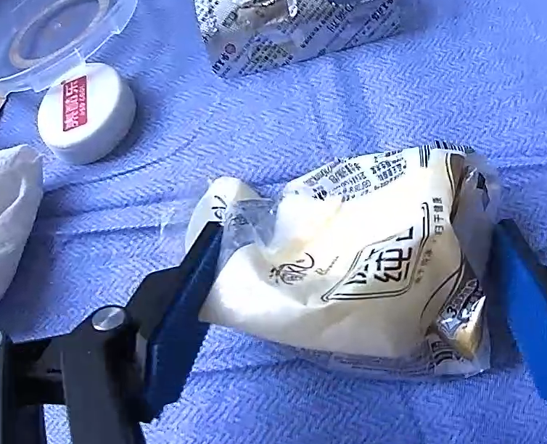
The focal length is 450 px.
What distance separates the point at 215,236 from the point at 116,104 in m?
0.074

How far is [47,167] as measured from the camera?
0.514 feet

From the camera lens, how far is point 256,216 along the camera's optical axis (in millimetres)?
113

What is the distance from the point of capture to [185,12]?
17.8 centimetres

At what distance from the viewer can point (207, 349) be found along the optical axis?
125 millimetres

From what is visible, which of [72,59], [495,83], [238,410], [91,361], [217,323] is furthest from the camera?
[72,59]

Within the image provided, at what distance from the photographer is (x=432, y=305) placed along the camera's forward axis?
92 millimetres

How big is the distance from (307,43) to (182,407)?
12.8 cm

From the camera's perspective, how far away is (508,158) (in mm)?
130

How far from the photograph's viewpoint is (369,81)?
0.149 m

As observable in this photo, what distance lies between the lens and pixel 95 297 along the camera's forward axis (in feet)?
0.444

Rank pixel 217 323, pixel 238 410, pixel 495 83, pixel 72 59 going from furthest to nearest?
pixel 72 59 > pixel 495 83 > pixel 238 410 > pixel 217 323

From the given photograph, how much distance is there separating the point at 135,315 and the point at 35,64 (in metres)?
0.150

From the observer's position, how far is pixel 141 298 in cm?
8.9

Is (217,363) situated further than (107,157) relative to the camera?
No

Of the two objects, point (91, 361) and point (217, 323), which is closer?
point (91, 361)

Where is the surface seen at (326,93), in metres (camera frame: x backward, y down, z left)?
(-0.150, -0.044, -0.018)

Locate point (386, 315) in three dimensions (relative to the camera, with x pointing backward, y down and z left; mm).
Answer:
(-89, 20, -22)

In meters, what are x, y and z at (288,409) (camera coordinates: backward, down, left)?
(-0.115, 0.052, -0.002)

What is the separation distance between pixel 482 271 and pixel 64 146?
0.138 m

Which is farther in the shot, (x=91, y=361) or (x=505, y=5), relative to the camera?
(x=505, y=5)

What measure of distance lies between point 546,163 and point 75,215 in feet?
0.529

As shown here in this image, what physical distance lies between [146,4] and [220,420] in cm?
17.2
